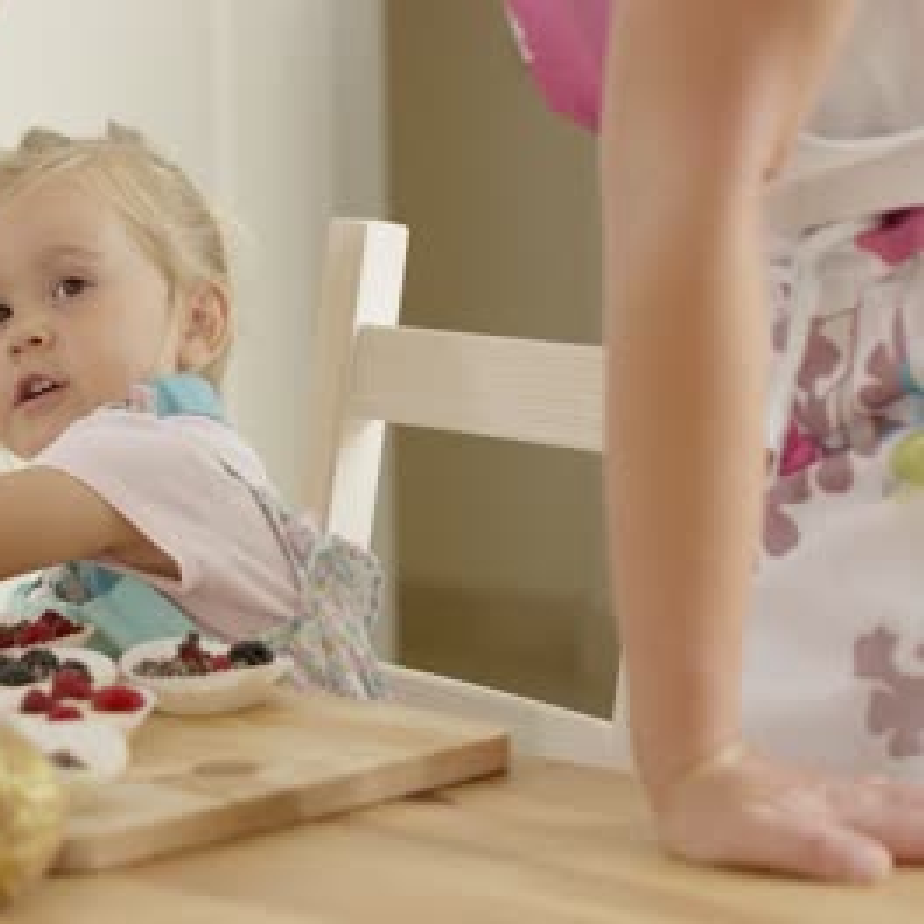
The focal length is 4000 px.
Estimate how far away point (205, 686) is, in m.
2.038
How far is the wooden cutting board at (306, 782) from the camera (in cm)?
189.4
